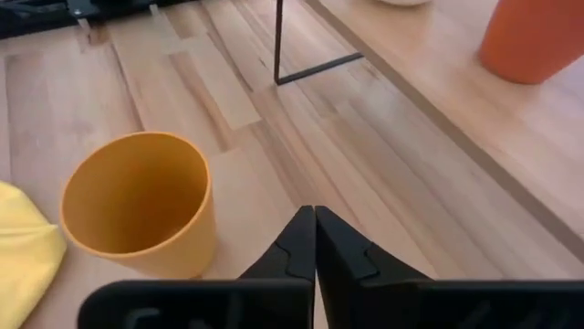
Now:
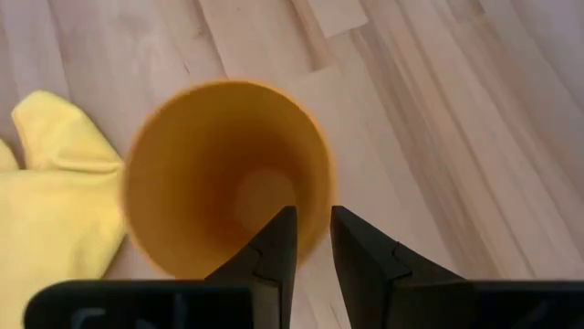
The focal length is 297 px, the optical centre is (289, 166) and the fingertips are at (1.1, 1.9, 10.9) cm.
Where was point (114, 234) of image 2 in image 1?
[32, 290]
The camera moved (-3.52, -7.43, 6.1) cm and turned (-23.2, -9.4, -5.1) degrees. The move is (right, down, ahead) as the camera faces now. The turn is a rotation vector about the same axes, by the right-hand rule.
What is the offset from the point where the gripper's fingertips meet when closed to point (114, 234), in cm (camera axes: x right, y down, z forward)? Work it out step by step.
Match in image 1: (32, 290)
Lens distortion: small
Corrected for the turn = (32, 290) rotated by (23.2, 9.4, 5.1) degrees = (116, 140)
Parallax in y = 140 - 234 = -94 px
Pixels from centre = 140 - 166 = -26 px
Depth = (focal length × move down - pixels from centre × move ahead) / parallax = (297 × (-7.43) - (-26) × 6.1) / (-94) = (-2206.71 - (-158.6)) / (-94) = -2048.11 / (-94) = 21.8 cm
Right of the camera ≈ -13.0 cm
Down from the camera ≈ 5.0 cm
Offset = (right, down, depth) - fingertips = (-13.0, 5.0, 21.8) - (1.1, 1.9, 10.9) = (-14.1, 3.1, 10.9) cm
Between the fingers? no
